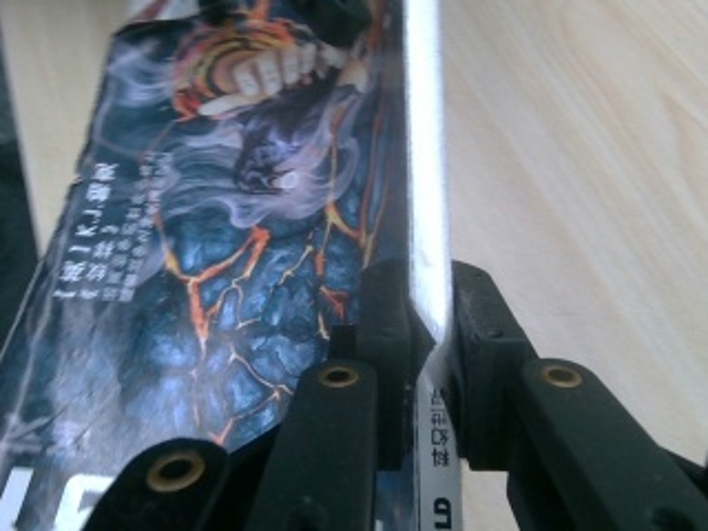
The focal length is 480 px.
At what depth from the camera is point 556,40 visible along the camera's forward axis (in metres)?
0.210

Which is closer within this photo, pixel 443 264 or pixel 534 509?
pixel 534 509

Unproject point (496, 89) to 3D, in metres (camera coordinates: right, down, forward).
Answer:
(0.061, -0.075, 0.203)

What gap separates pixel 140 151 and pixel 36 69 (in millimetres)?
92

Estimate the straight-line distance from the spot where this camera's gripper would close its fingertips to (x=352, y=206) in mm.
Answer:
73

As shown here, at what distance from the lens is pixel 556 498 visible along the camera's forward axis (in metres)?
0.060

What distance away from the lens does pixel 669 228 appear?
0.566 feet

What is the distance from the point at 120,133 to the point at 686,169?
0.739ft

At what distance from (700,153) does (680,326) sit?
0.073 metres

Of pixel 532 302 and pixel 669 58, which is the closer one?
pixel 532 302

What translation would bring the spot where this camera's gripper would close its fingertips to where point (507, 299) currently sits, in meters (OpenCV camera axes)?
(0.041, 0.006, 0.057)

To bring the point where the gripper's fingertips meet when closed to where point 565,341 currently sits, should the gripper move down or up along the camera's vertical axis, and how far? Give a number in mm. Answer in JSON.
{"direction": "down", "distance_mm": 20}

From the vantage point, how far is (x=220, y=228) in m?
0.182

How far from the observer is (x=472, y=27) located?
0.217 m

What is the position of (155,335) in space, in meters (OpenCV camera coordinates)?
(-0.069, 0.024, 0.170)

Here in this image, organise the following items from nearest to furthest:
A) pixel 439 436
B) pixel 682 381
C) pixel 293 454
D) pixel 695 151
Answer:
pixel 293 454 → pixel 439 436 → pixel 682 381 → pixel 695 151

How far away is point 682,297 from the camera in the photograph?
163 mm

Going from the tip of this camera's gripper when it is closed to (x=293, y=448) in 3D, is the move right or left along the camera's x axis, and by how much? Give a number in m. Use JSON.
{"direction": "left", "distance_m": 0.021}

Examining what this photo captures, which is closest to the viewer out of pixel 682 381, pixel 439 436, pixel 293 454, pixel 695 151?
pixel 293 454

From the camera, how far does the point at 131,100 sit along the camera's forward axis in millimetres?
205

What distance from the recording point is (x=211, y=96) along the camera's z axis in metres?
0.204

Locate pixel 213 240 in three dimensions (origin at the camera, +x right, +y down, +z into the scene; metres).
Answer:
(-0.052, -0.009, 0.181)

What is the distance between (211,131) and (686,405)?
19.9 cm

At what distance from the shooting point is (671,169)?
0.594 ft

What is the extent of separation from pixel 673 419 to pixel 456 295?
111mm

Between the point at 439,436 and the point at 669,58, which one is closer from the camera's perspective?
the point at 439,436

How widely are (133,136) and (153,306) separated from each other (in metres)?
0.073
